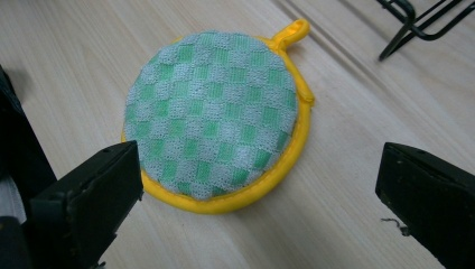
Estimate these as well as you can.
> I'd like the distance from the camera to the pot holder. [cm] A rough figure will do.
14 cm
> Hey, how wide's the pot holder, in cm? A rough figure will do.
12 cm
